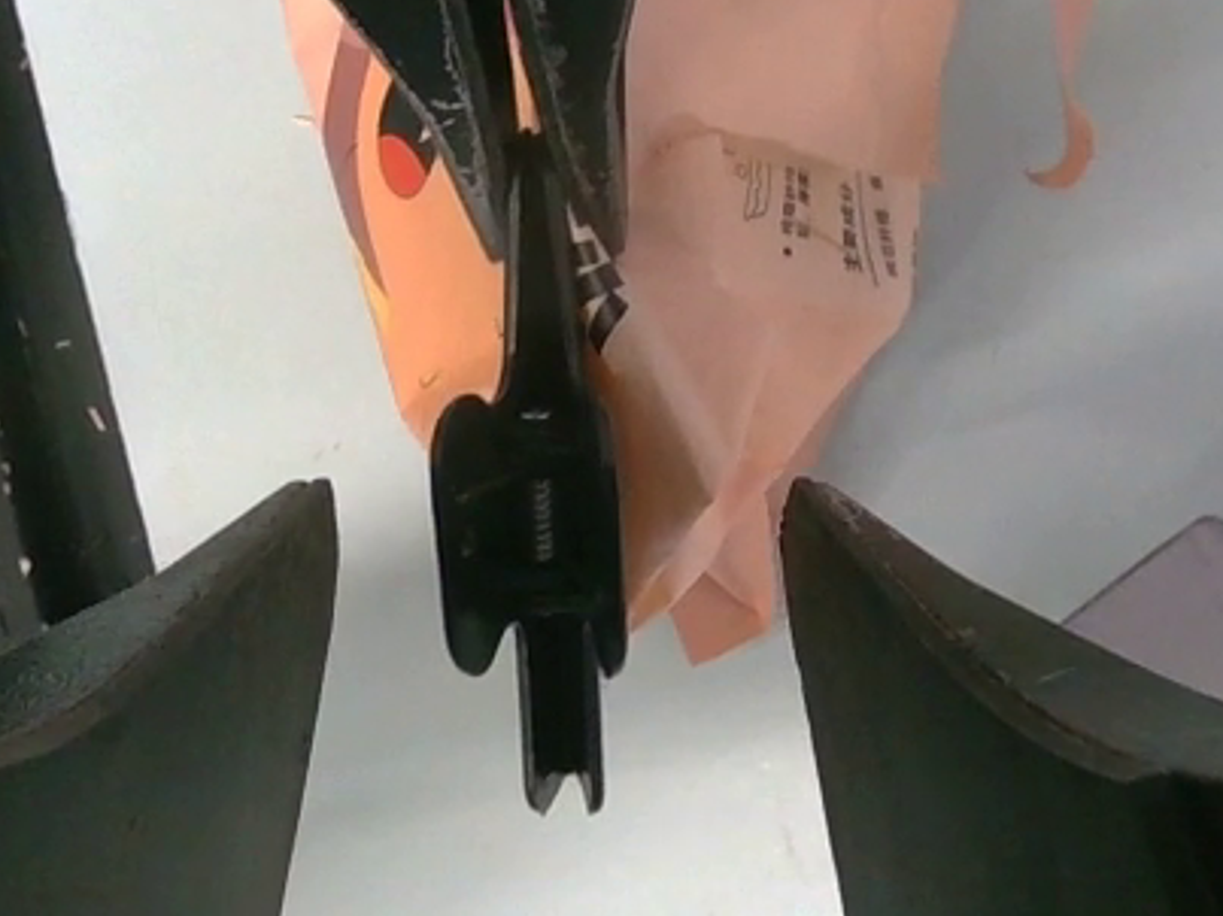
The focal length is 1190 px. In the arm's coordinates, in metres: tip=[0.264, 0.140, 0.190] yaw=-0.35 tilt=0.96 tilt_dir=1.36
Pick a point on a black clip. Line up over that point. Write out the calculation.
Black clip: pixel (529, 553)
Where the gripper would land: (566, 508)
Gap right in the image ~ -0.004 m
Gap up in the image ~ -0.006 m
Image right, in the arm's axes = (cos(yaw), sin(yaw)) = (cos(-0.35), sin(-0.35)) = (0.939, -0.343)
Image up, in the arm's axes = (-sin(yaw), cos(yaw)) = (0.343, 0.939)
Move = gap right * image right + gap up * image up = -0.004 * (0.939, -0.343) + (-0.006) * (0.343, 0.939) = (-0.006, -0.004) m
Target = tip + move = (0.264, 0.140) + (-0.006, -0.004) = (0.258, 0.136) m
Distance to move = sqrt((-0.006)**2 + (-0.004)**2) = 0.007 m
Already lined up (within 0.02 m)? 0.007 < 0.02, so yes
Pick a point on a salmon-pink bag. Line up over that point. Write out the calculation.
Salmon-pink bag: pixel (842, 65)
Where the gripper would land: (566, 508)
Gap right in the image ~ 0.040 m
Gap up in the image ~ 0.081 m
Image right, in the arm's axes = (cos(yaw), sin(yaw)) = (cos(-0.35), sin(-0.35)) = (0.939, -0.343)
Image up, in the arm's axes = (-sin(yaw), cos(yaw)) = (0.343, 0.939)
Move = gap right * image right + gap up * image up = 0.040 * (0.939, -0.343) + 0.081 * (0.343, 0.939) = (0.065, 0.062) m
Target = tip + move = (0.264, 0.140) + (0.065, 0.062) = (0.329, 0.202) m
Distance to move = sqrt(0.065**2 + 0.062**2) = 0.090 m
Already lined up (within 0.02 m)? 0.090 >= 0.02, so no
